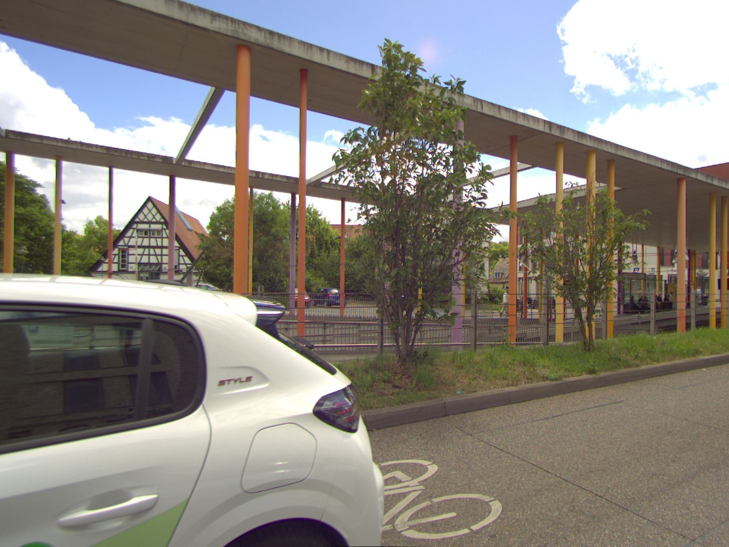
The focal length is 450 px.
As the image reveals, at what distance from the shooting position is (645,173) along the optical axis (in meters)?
17.9

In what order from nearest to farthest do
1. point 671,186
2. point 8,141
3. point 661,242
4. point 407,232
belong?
1. point 407,232
2. point 8,141
3. point 671,186
4. point 661,242

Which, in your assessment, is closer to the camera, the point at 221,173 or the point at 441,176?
the point at 441,176

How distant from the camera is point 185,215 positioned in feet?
222

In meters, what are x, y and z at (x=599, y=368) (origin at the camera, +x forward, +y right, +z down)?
(6.55, 3.47, 1.35)

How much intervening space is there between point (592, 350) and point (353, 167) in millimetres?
5024

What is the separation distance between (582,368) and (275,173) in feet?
55.9

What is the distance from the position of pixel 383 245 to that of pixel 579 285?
13.4 ft

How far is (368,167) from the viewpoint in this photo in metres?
5.71

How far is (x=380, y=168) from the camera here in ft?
22.7

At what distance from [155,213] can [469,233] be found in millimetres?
56951

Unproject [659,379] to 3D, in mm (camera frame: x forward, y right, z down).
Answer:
(6519, 4359, 1506)

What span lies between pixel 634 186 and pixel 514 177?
9793 mm

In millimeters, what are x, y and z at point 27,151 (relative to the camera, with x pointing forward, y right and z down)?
(18141, -13382, -4646)

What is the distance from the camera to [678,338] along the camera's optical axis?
9.41 m

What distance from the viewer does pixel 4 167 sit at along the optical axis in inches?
696

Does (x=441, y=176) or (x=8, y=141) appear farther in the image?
(x=8, y=141)

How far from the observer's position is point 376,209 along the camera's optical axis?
247 inches

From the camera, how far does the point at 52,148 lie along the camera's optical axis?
1749 cm

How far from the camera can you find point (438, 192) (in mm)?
5468

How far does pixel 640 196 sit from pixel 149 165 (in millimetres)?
23080

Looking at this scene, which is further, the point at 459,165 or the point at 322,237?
the point at 322,237

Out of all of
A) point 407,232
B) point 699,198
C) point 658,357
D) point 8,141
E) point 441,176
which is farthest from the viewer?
point 699,198
